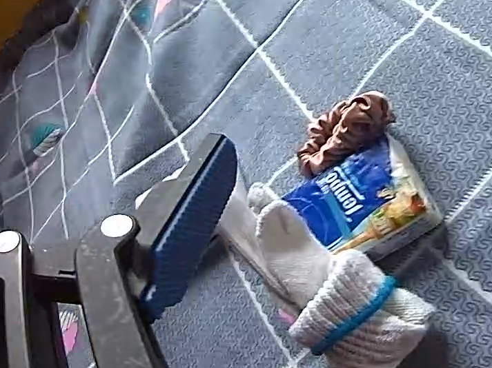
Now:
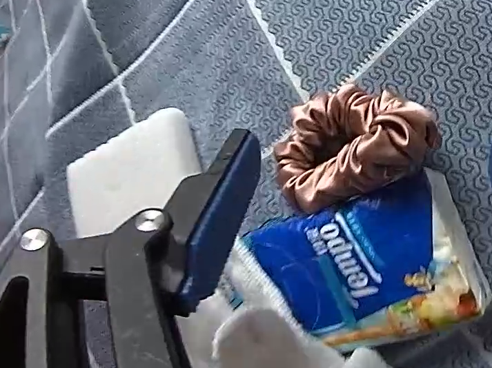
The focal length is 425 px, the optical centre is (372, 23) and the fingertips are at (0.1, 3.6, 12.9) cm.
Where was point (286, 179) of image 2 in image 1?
[303, 161]
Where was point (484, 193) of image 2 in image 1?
[430, 153]
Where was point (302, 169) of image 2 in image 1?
[313, 153]
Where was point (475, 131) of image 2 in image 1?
[421, 118]
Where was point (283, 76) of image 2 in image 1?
[301, 113]
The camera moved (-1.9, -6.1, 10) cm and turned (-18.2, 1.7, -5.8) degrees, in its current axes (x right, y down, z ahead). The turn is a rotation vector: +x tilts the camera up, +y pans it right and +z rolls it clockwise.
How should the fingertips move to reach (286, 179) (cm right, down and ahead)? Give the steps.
Match in image 1: (303, 161)
Lens distortion: significant, but it mostly cancels in the depth
With the camera's turn undone = (303, 161) rotated by (18.2, -1.7, 5.8) degrees = (287, 14)
Parallax in y = 14 - 179 = -165 px
Pixels from centre = 14 - 23 = -9 px
Depth = (focal length * move down - pixels from centre * move ahead) / parallax = (425 * (-6.1) - (-9) * 10) / (-165) = (-2592.5 - (-90)) / (-165) = -2502.5 / (-165) = 15.2 cm
Right of the camera ~ -3.3 cm
Down from the camera ~ 5.9 cm
From the fingertips = (right, down, depth) - fingertips = (-3.3, 5.9, 15.2) - (0.1, 3.6, 12.9) = (-3.4, 2.3, 2.3) cm
Would closing now pinch that exact spot? no
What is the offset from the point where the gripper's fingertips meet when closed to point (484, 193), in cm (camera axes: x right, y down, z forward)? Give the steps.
Match in image 1: (430, 153)
Lens distortion: significant, but it mostly cancels in the depth
With the camera's turn undone = (430, 153) rotated by (18.2, -1.7, 5.8) degrees = (409, 18)
Parallax in y = 18 - 193 = -175 px
Pixels from centre = 18 - 23 = -5 px
Depth = (focal length * move down - pixels from centre * move ahead) / parallax = (425 * (-6.1) - (-5) * 10) / (-175) = (-2592.5 - (-50)) / (-175) = -2542.5 / (-175) = 14.5 cm
Right of the camera ~ 4.2 cm
Down from the camera ~ 6.3 cm
From the fingertips = (right, down, depth) - fingertips = (4.2, 6.3, 14.5) - (0.1, 3.6, 12.9) = (4.1, 2.7, 1.6) cm
Would closing now pinch that exact spot? no
